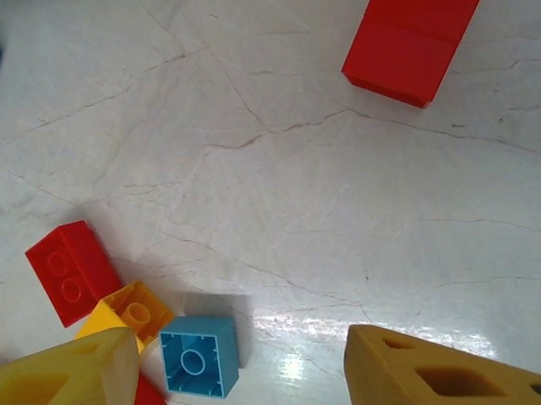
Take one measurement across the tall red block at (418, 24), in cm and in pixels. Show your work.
Real size ≈ 3.2 cm
Edges: (367, 4), (460, 41)
Apparent size = √((460 − 367)² + (41 − 4)²) = 100 px
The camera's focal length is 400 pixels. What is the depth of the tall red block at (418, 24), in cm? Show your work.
Depth = focal length × real size ÷ apparent size = 400 × 3.2 ÷ 100 = 12.8 cm
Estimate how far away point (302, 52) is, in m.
0.173
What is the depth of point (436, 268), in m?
0.164
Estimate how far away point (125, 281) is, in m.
0.225
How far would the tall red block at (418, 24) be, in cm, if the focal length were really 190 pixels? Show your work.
Depth = focal length × real size ÷ apparent size = 190 × 3.2 ÷ 100 = 6.1 cm
